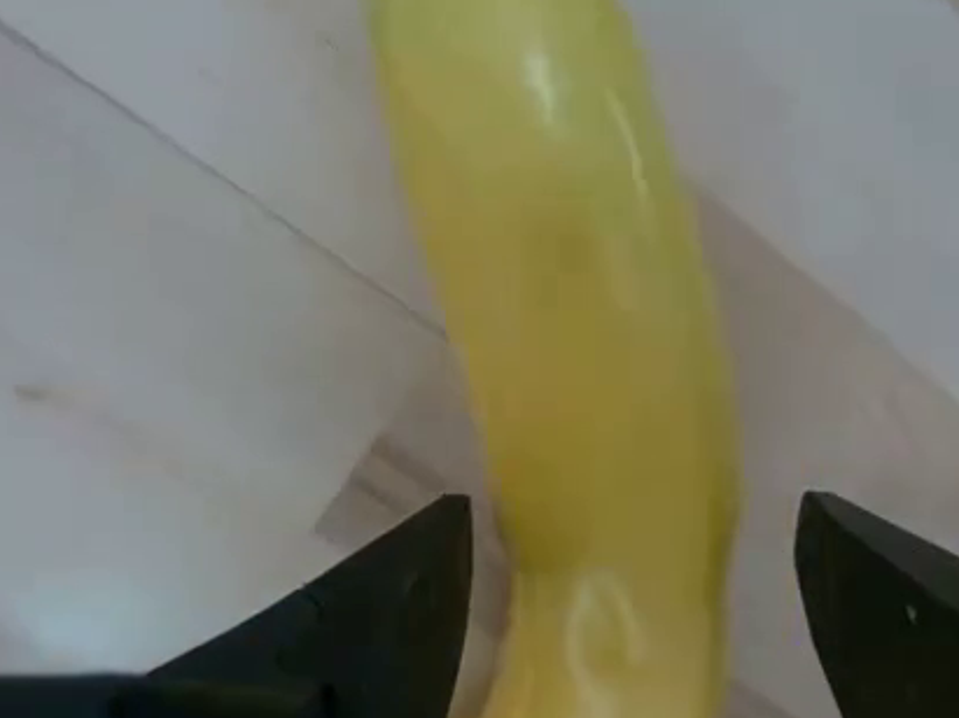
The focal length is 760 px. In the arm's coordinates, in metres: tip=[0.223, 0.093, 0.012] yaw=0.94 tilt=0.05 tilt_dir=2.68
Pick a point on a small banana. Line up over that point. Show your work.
Small banana: at (570, 325)
Going straight down, the gripper lands at: (632, 498)
Gap right in the image ≈ -0.009 m
Gap up in the image ≈ 0.027 m
Image right, in the arm's axes = (cos(yaw), sin(yaw)) = (cos(0.94), sin(0.94)) = (0.590, 0.808)
Image up, in the arm's axes = (-sin(yaw), cos(yaw)) = (-0.808, 0.590)
Move = gap right × image right + gap up × image up = -0.009 × (0.590, 0.808) + 0.027 × (-0.808, 0.590) = (-0.027, 0.009) m
New position = tip + move = (0.223, 0.093) + (-0.027, 0.009) = (0.196, 0.102) m
Length of the move = √((-0.027)² + 0.009²) = 0.028 m
Lined up before moving (within 0.02 m)? 0.028 ≥ 0.02, so no
